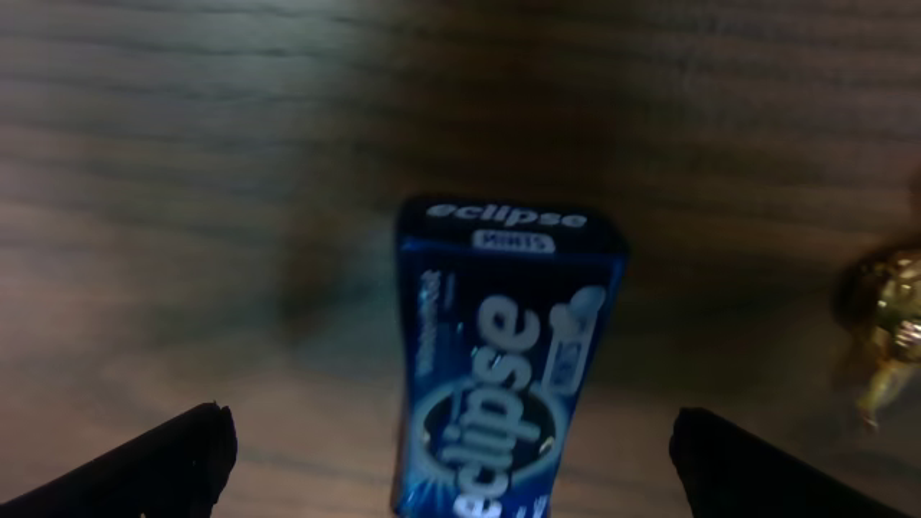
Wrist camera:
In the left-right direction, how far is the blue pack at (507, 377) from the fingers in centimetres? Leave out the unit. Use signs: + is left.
-0.9

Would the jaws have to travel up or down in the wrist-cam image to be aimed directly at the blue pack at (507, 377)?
up

